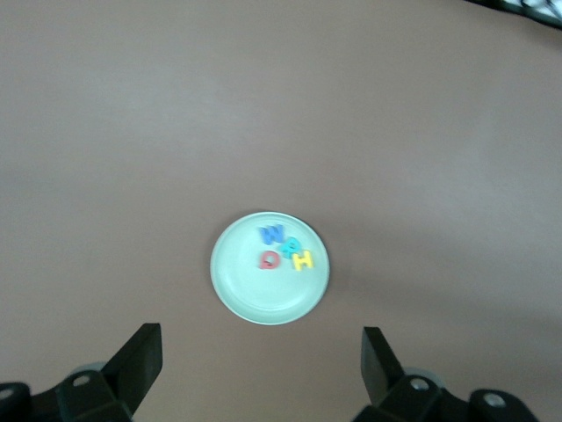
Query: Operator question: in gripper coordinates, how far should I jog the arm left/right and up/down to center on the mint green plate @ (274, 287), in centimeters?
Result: Move 0.7 centimetres to the left and 10.6 centimetres down.
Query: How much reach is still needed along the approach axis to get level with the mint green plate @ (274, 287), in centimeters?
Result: Still 43.5 centimetres.
